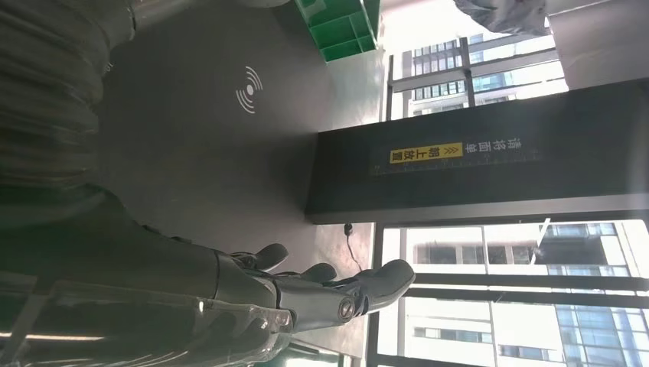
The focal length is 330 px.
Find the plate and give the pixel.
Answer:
[222,137]

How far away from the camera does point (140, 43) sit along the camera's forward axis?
0.806 feet

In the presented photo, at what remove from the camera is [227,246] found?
319 mm

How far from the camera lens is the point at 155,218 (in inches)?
9.77
